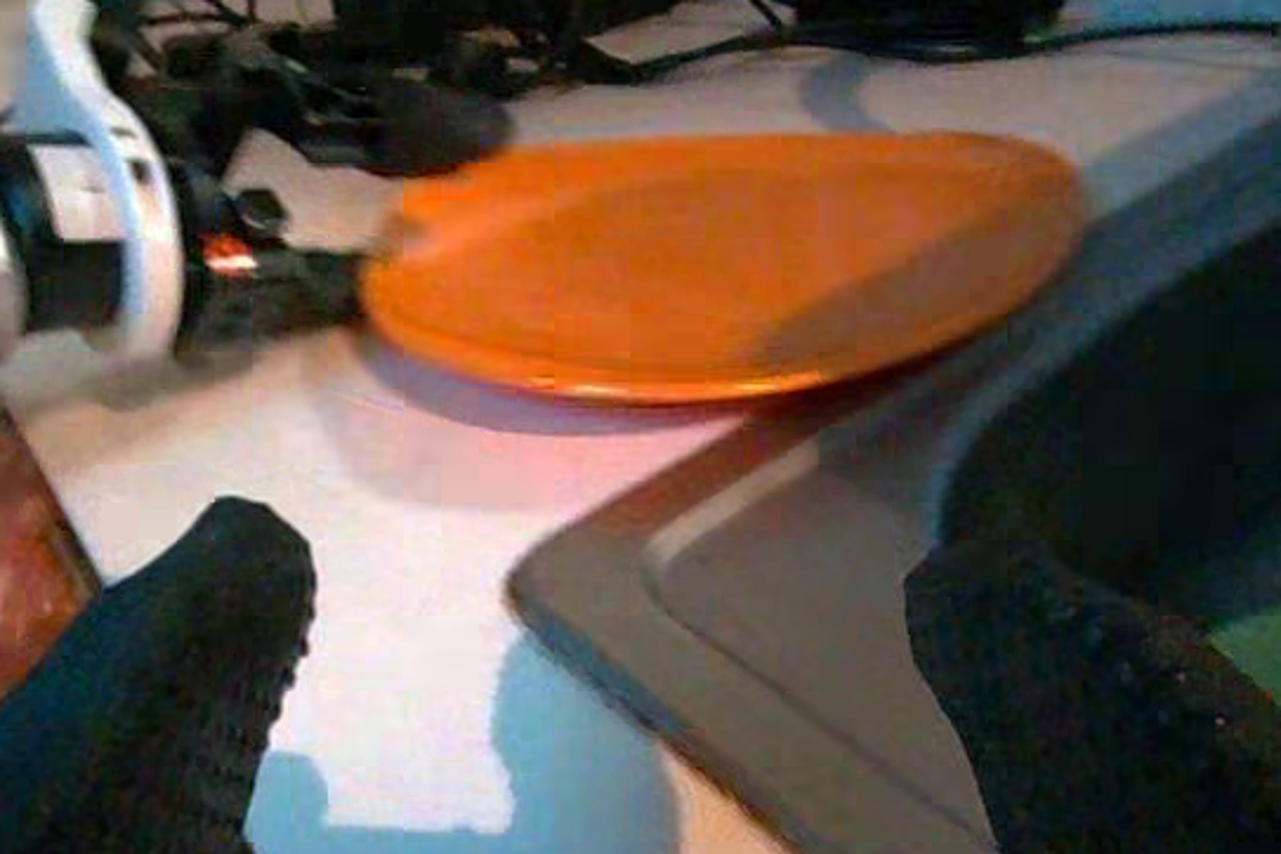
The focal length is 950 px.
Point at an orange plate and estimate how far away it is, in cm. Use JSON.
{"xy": [494, 272], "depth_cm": 33.5}
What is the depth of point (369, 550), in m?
0.24
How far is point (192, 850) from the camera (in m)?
0.07
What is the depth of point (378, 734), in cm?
18.8
